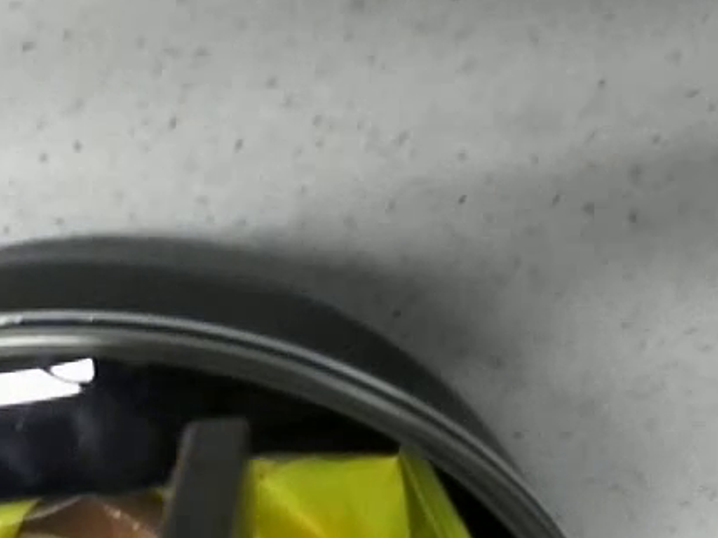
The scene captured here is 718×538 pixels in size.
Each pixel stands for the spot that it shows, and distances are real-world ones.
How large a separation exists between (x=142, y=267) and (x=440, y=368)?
8.8 cm

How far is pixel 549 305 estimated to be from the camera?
343 mm

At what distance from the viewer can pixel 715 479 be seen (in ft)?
1.241

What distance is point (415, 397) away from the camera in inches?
11.25

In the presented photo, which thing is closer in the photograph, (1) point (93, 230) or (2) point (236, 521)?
(2) point (236, 521)

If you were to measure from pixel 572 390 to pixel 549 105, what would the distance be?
0.286 ft

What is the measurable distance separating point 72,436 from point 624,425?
15.7 centimetres

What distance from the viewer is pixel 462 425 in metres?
0.311

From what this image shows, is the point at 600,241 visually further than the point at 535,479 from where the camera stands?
No

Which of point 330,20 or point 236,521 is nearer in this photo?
point 236,521

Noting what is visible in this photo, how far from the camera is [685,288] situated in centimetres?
34.5

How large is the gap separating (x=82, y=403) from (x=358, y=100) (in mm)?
99

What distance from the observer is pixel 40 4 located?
291mm

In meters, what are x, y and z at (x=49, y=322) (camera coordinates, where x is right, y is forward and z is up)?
(-0.064, 0.265, -0.011)

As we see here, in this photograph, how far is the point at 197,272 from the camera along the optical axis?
0.317m

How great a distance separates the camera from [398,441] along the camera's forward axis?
0.949 feet

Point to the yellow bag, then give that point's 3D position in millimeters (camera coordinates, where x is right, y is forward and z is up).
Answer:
(368, 526), at (2, 296, -61)

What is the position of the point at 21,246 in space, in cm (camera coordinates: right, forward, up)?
(-8.5, 32.1, 0.6)
